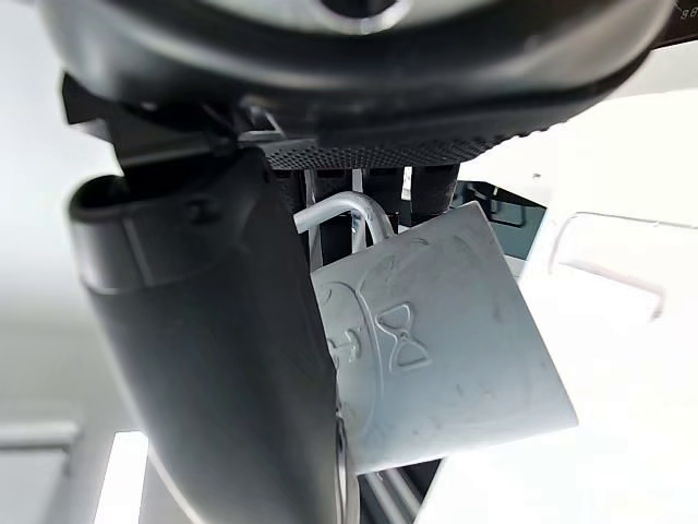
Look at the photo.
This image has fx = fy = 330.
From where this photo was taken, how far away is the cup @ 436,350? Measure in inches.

3.5 in

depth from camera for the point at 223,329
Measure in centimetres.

5.0 cm

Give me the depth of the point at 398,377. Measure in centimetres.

9.3 cm

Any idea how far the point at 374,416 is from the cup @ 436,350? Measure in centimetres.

2.7 cm

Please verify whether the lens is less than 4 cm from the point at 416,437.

no

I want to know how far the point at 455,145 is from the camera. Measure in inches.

3.0 in

